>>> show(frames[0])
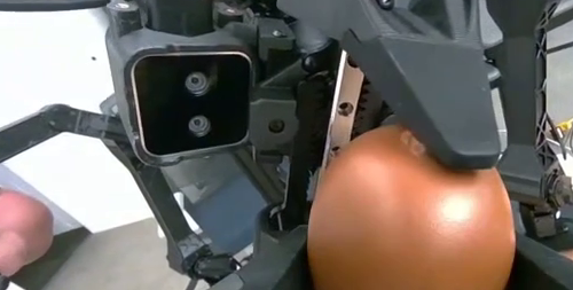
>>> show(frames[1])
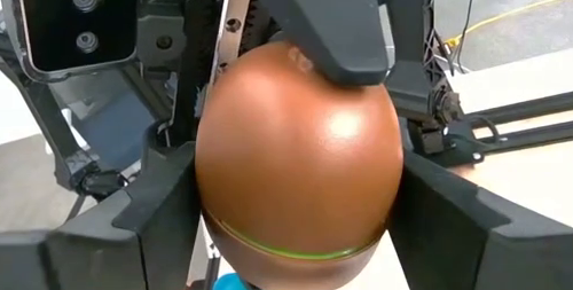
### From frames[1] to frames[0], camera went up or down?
Up.

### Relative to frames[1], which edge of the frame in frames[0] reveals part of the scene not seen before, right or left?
Left.

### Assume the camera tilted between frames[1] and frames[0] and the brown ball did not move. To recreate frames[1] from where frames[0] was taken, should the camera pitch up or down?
Down.

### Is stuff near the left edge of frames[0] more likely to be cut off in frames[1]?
Yes.

